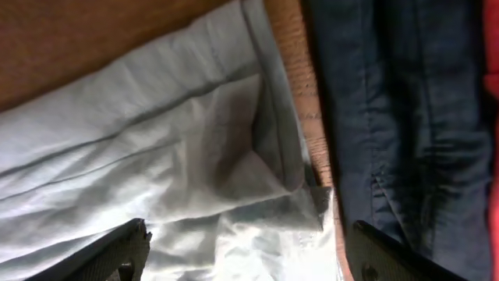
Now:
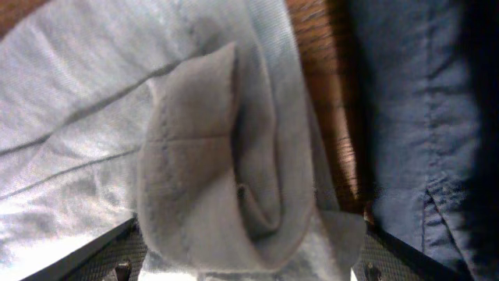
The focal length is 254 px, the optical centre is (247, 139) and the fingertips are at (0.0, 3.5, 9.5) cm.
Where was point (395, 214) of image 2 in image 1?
[353, 190]
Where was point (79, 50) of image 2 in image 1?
[150, 80]
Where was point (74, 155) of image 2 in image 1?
[135, 145]
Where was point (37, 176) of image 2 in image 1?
[108, 159]
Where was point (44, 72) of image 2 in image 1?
[125, 93]
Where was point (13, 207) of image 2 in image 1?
[87, 182]
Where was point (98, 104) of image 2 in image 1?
[155, 113]
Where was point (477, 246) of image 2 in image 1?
[405, 211]
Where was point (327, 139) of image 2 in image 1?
[307, 138]
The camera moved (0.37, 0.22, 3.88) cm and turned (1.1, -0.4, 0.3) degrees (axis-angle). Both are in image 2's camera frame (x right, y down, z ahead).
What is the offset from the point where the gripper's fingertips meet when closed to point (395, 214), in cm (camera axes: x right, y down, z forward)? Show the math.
Same point in image 1: (353, 190)
Lens distortion: small
With the camera's turn undone = (353, 190) rotated by (-1.1, 0.4, -0.3) degrees = (356, 195)
Parallax in x = 356 - 395 = -39 px
Pixels from centre = 356 - 247 = 109 px
Depth = (focal length * move right - pixels from centre * move ahead) / parallax = (254 * 0.37 - 109 * 3.88) / (-39) = (93.98 - 422.92) / (-39) = -328.94 / (-39) = 8.4 cm
Right of the camera = (x - centre x) * depth / focal length = (395 - 247) * 8.4 / 254 = 4.9 cm
Down from the camera = (y - centre y) * depth / focal length = (214 - 139) * 8.4 / 254 = 2.5 cm
From the fingertips = (right, down, depth) - fingertips = (4.9, 2.5, 8.4) - (0.0, 3.5, 9.5) = (4.9, -1.0, -1.1) cm
If I closed now, would that point be between the fingertips? no
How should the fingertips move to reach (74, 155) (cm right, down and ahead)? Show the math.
Same point in image 1: (135, 145)
Lens distortion: small
With the camera's turn undone = (135, 145) rotated by (-1.1, 0.4, -0.3) degrees = (137, 150)
Parallax in x = 137 - 74 = 63 px
Pixels from centre = 137 - 247 = -110 px
Depth = (focal length * move right - pixels from centre * move ahead) / parallax = (254 * 0.37 - (-110) * 3.88) / 63 = (93.98 - (-426.8)) / 63 = 520.78 / 63 = 8.3 cm
Right of the camera = (x - centre x) * depth / focal length = (74 - 247) * 8.3 / 254 = -5.7 cm
Down from the camera = (y - centre y) * depth / focal length = (155 - 139) * 8.3 / 254 = 0.5 cm
From the fingertips = (right, down, depth) - fingertips = (-5.7, 0.5, 8.3) - (0.0, 3.5, 9.5) = (-5.7, -3.0, -1.2) cm
If I closed now, would that point be between the fingertips? no
